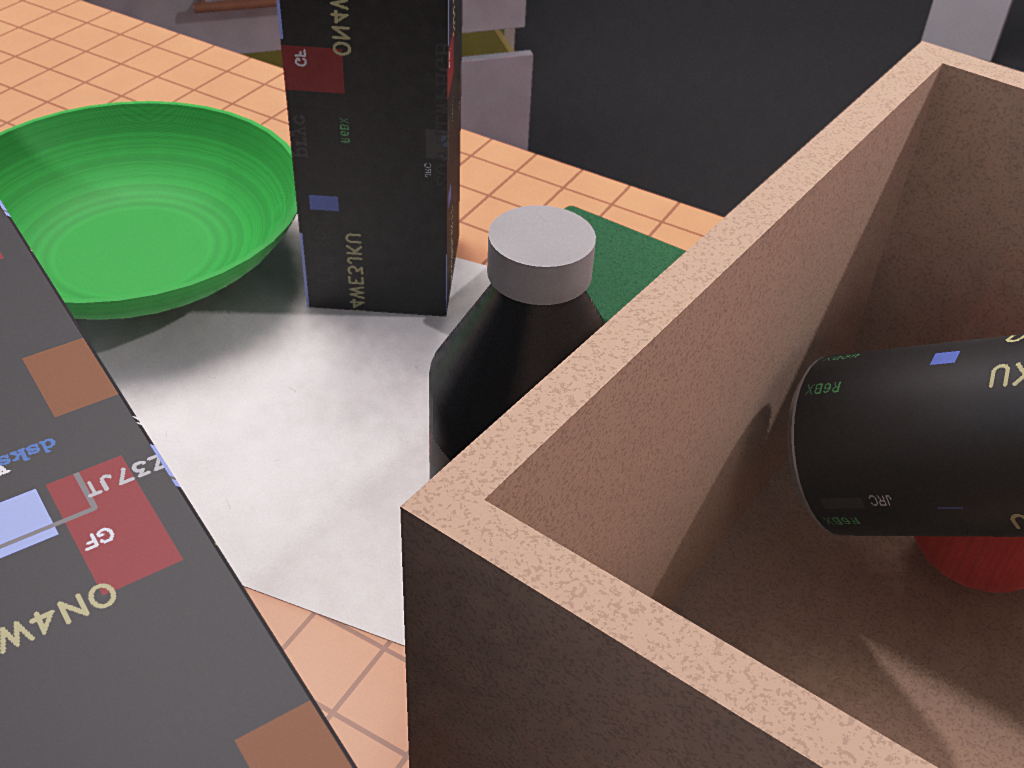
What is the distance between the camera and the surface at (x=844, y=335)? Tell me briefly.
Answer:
The distance from the camera to the surface at (x=844, y=335) is 48.0 centimetres.
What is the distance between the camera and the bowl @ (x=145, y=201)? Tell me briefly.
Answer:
The distance from the camera to the bowl @ (x=145, y=201) is 61.9 centimetres.
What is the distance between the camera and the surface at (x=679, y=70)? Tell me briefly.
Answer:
The distance from the camera to the surface at (x=679, y=70) is 210.3 centimetres.
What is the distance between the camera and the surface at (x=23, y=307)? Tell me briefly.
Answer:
The distance from the camera to the surface at (x=23, y=307) is 22.7 centimetres.
